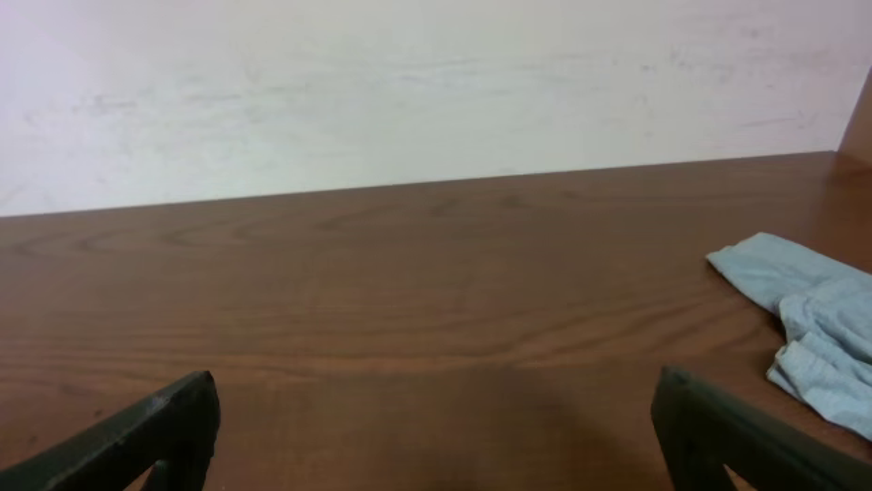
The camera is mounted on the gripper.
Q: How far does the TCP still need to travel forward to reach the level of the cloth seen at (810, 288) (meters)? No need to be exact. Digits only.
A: 0.23
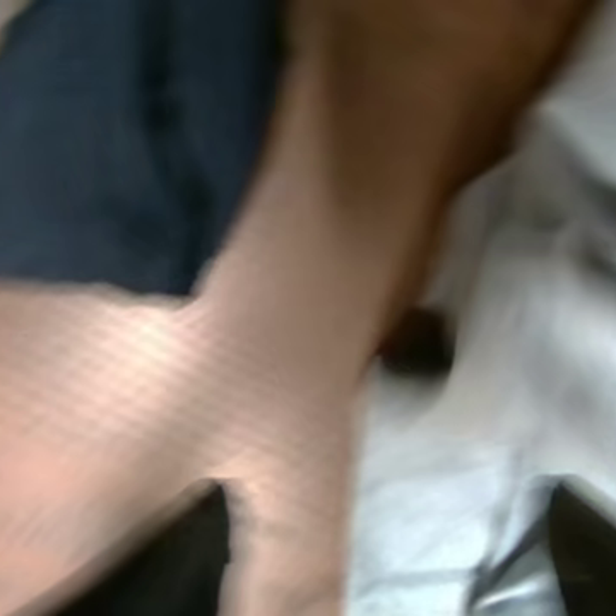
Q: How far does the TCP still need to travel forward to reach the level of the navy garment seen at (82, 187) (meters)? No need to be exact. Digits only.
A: 0.07
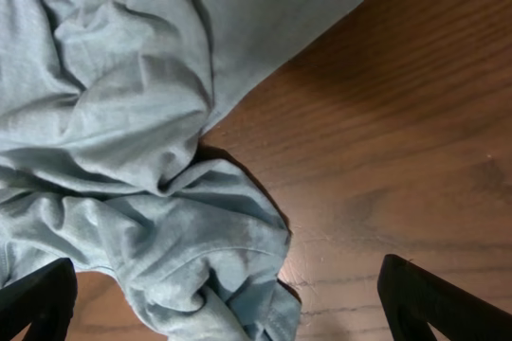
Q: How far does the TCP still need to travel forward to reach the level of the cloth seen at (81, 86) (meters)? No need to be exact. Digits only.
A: 0.15
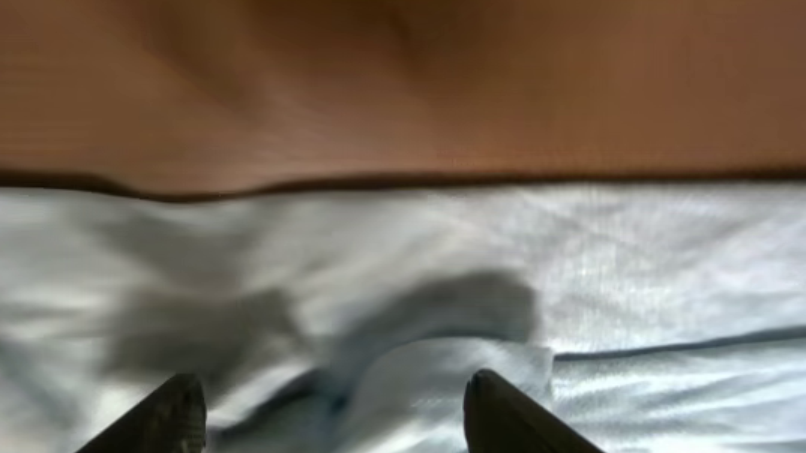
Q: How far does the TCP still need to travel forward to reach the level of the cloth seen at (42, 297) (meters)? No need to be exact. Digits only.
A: 0.07
